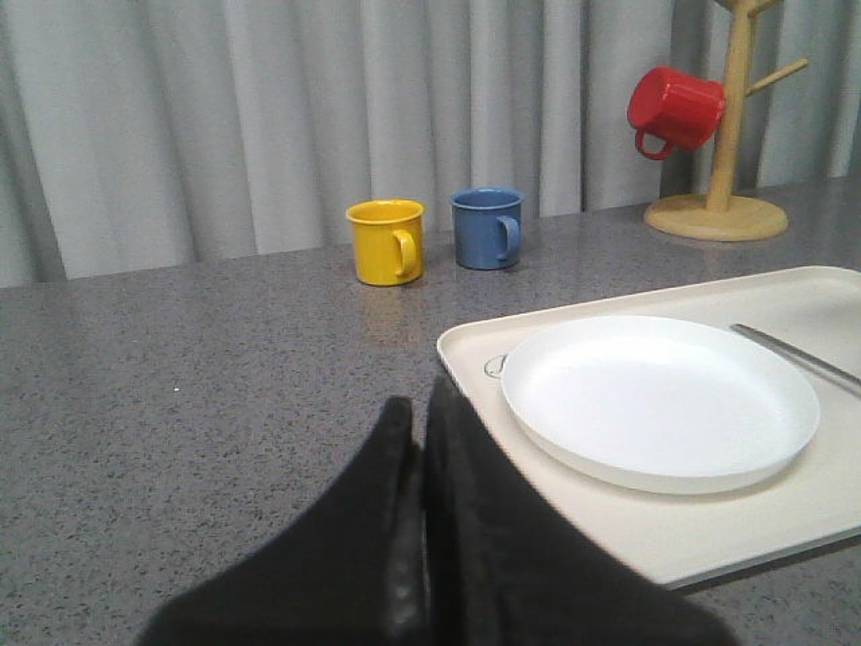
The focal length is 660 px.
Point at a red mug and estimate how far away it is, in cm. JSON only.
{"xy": [677, 108], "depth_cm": 67.2}
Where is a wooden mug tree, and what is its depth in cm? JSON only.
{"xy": [719, 214], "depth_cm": 75.7}
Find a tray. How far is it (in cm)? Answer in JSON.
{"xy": [677, 539], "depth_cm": 31.6}
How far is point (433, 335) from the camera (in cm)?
53.5
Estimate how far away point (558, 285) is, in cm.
61.9
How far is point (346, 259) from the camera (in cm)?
72.5
